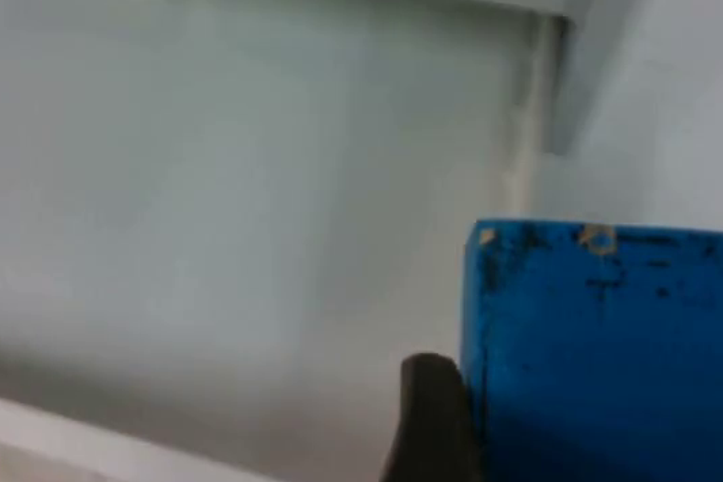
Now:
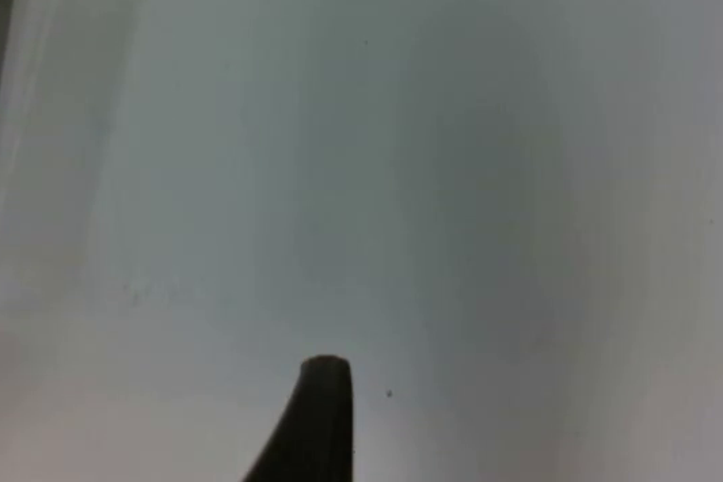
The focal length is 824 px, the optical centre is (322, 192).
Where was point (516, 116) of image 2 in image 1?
out of view
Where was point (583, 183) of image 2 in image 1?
out of view
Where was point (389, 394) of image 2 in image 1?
out of view
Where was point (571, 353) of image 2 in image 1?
out of view
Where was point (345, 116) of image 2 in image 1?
out of view
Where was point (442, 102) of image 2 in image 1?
out of view
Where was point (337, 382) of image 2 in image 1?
on the gripper
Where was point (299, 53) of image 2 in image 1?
out of view
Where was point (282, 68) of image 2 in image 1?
out of view
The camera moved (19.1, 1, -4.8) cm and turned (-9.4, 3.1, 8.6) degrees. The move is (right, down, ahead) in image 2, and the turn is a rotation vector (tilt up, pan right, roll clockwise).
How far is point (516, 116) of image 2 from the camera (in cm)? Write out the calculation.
Match in image 1: out of view, so can't triangulate
Depth by eye ≈ 35.3 cm
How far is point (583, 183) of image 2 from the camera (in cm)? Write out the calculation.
Match in image 1: out of view, so can't triangulate
Depth by eye ≈ 34.5 cm
